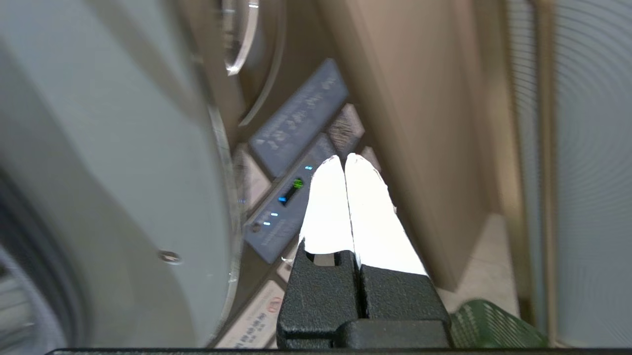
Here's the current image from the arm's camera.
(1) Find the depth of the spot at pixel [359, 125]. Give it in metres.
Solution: 0.807 metres.
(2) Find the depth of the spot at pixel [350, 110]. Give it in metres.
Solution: 0.777 metres.
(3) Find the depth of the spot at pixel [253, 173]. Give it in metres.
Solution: 0.587 metres.
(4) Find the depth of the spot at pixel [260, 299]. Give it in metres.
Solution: 0.631 metres.
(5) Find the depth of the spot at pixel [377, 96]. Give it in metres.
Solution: 0.819 metres.
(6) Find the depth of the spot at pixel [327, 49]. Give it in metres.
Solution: 0.703 metres.
